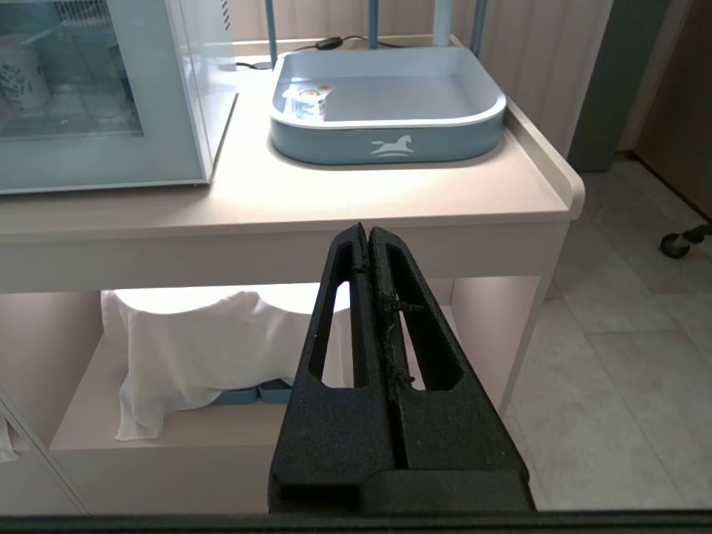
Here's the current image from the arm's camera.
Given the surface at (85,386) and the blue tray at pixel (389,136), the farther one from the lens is the surface at (85,386).
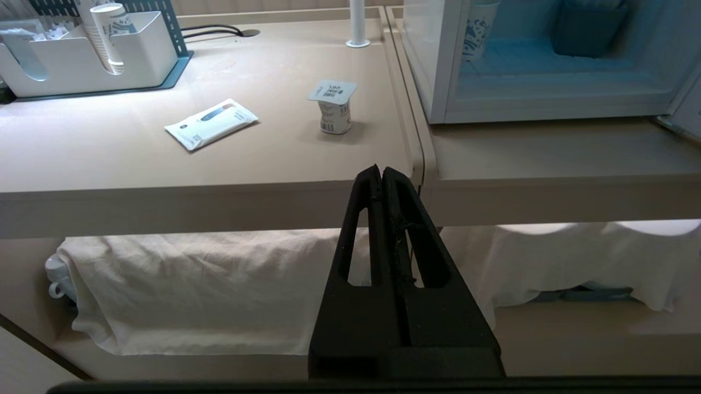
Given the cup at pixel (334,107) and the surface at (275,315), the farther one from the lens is the surface at (275,315).
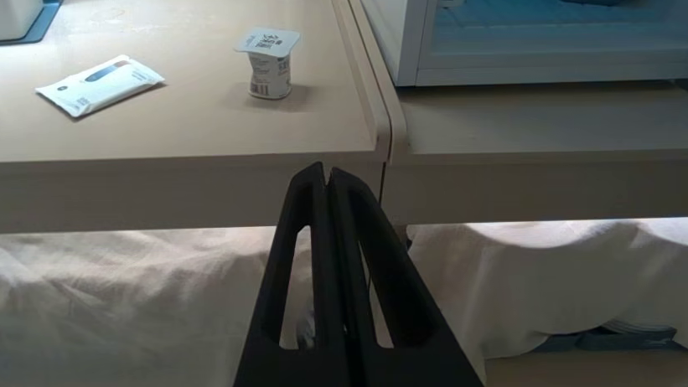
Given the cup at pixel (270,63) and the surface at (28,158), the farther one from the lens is the cup at pixel (270,63).
